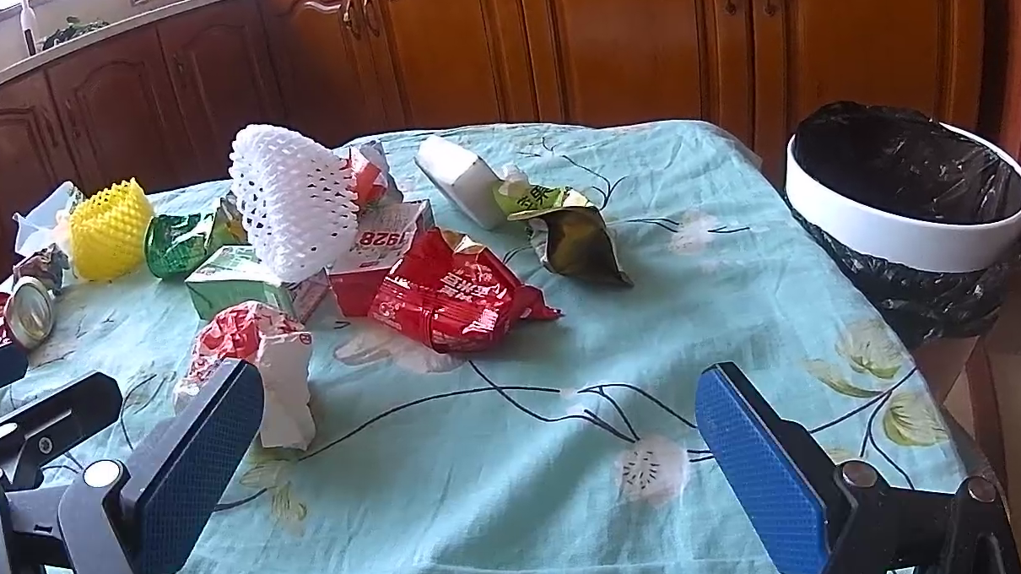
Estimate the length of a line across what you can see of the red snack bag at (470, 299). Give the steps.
Real span ~ 5.5 cm
Edges: (445, 351), (493, 254)
Span in the image = sqrt((493 - 445)**2 + (351 - 254)**2) = 108 px
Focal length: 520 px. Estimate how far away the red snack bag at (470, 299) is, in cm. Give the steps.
Distance = focal length * real span / span in the image = 520 * 5.5 / 108 = 26.5 cm
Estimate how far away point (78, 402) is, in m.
0.120
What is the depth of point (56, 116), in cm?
100.3
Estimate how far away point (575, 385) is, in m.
0.213
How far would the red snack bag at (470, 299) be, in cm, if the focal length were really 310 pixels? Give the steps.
Distance = focal length * real span / span in the image = 310 * 5.5 / 108 = 15.8 cm
